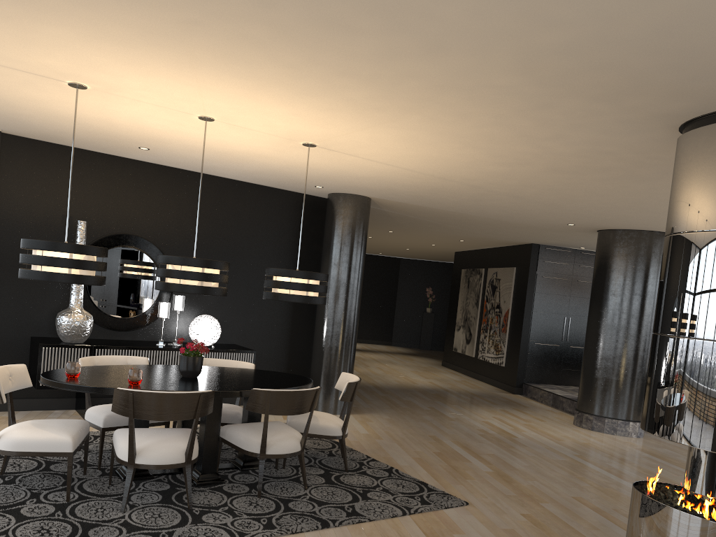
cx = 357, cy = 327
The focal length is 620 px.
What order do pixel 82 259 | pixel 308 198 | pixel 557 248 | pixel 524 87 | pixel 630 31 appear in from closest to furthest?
pixel 630 31
pixel 524 87
pixel 82 259
pixel 308 198
pixel 557 248

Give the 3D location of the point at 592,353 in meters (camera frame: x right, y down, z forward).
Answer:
(3.21, 0.35, 8.45)

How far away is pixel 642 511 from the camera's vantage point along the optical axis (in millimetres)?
3665

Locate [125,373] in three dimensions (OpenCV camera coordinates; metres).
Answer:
(-1.74, 0.34, 4.62)

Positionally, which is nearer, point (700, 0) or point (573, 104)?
point (700, 0)

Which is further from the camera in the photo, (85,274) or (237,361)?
(237,361)

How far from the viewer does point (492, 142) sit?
4.52 m

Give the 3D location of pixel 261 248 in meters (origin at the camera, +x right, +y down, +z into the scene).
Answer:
(-1.19, -0.98, 7.64)

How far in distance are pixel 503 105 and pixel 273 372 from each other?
9.73ft

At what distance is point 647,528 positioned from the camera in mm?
3605

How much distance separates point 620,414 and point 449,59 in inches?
256

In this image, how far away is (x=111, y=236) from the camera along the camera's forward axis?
6.60 meters

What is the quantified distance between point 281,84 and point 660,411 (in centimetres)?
294

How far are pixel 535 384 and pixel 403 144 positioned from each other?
23.9 feet

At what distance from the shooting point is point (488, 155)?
4911 mm

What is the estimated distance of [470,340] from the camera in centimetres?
1320

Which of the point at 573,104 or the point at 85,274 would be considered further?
the point at 85,274

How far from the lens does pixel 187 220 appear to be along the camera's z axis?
7.08 meters

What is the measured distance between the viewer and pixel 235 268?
7469mm

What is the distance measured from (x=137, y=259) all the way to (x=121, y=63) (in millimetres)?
3436

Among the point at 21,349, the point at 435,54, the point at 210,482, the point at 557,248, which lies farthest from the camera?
the point at 557,248

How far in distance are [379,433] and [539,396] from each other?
15.3 feet

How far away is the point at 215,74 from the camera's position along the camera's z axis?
11.9 ft
